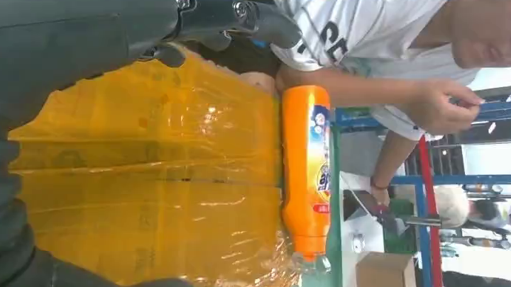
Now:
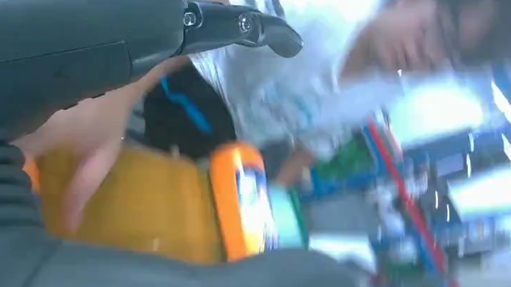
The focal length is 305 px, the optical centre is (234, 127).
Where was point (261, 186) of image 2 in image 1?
[327, 129]
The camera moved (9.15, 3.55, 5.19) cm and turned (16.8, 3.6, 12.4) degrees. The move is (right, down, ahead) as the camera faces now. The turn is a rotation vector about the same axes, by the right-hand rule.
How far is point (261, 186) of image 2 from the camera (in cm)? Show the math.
In image 1: (327, 129)
Lens distortion: small
Without the rotation = (327, 129) rotated by (-16.8, -3.6, -12.4) degrees = (317, 201)
Shift in x = 317 - 261 = 56 px
Pixels from centre = 317 - 234 = 83 px
Depth = (focal length * move right - pixels from centre * move ahead) / shift = (305 * 9.15 - 83 * 5.19) / 56 = (2790.75 - 430.77) / 56 = 2359.98 / 56 = 42.1 cm
